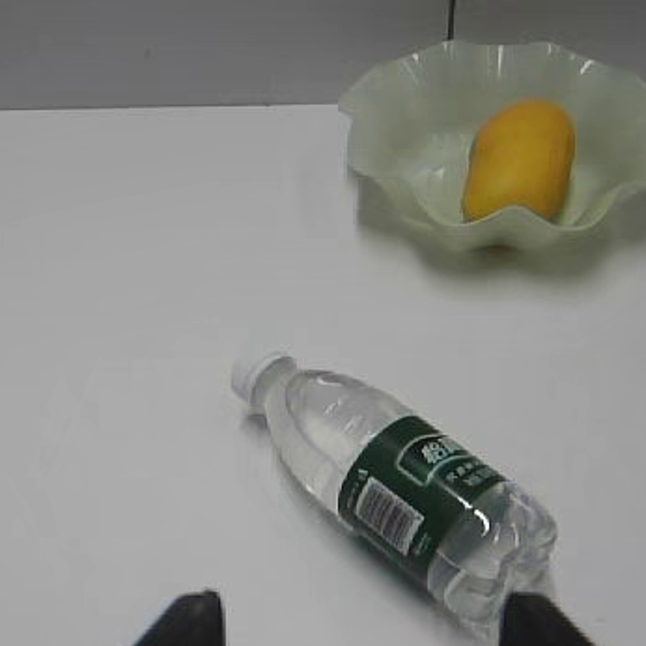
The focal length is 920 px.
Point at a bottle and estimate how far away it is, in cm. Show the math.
Pixel: (394, 482)
Edge pixels: (351, 531), (435, 428)
Apparent size = √((435 - 351)² + (531 - 428)²) = 133 px
True size ≈ 5.8 cm
Distance = focal length × true size / apparent size = 920 × 5.8 / 133 = 40.1 cm
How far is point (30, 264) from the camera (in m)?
0.566
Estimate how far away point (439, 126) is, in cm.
64.5
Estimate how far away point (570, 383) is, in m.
0.492
